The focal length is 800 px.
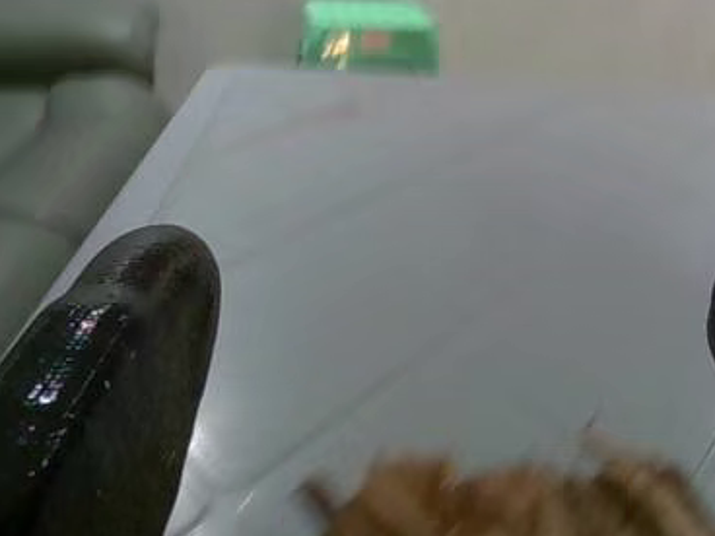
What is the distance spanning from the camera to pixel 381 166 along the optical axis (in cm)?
50.6

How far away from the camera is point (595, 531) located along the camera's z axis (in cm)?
21.7

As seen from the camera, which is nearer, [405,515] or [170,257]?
[170,257]

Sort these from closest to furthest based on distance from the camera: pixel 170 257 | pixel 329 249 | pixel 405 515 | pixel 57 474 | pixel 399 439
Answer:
1. pixel 57 474
2. pixel 170 257
3. pixel 405 515
4. pixel 399 439
5. pixel 329 249

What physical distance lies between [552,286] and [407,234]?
87 millimetres

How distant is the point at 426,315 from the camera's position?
0.354 meters

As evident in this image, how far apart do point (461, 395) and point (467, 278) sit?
0.301 feet

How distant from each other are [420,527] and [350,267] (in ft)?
0.650

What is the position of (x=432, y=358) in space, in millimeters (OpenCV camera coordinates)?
(31, 37, 325)

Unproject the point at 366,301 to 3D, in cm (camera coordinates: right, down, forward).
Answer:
(0.4, 1.6, 36.3)

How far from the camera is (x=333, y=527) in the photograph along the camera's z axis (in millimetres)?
216

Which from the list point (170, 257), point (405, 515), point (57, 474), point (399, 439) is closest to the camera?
point (57, 474)

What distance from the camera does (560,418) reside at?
0.289m

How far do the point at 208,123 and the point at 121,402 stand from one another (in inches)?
20.66

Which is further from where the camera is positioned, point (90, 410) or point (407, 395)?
point (407, 395)

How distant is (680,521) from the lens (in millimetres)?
221

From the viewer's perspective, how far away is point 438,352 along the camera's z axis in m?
0.328

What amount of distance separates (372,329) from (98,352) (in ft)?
0.897

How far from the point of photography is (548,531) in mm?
213

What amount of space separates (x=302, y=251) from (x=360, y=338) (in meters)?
0.084

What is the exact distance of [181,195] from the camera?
466mm

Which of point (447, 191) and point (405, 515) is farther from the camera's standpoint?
point (447, 191)

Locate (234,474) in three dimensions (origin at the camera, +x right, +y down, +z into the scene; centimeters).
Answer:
(-4.0, 6.7, 26.6)
